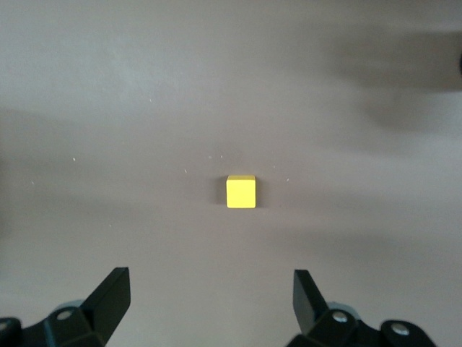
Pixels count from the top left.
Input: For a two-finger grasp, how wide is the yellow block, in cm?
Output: Somewhere near 4.9 cm.
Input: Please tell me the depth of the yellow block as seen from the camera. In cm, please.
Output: The camera is 48.5 cm from the yellow block.
